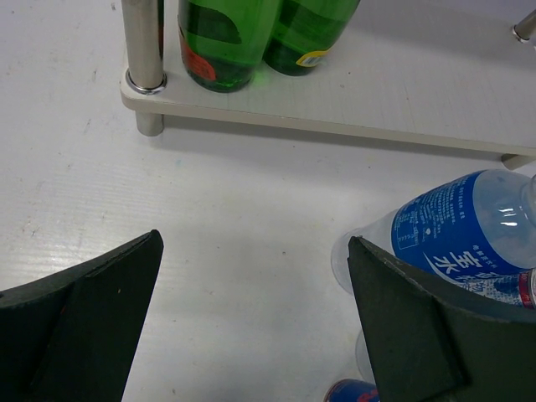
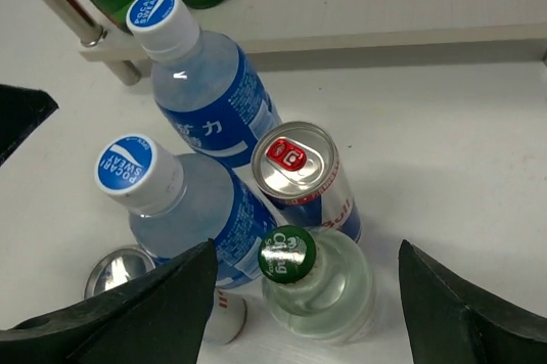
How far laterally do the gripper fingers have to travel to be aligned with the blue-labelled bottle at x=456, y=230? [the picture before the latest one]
Right by 11.2 cm
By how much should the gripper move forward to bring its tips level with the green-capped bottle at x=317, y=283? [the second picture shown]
1.0 cm
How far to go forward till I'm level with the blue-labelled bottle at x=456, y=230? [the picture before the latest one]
2.4 cm
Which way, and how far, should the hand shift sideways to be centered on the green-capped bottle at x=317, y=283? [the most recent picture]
Right by 0.4 cm
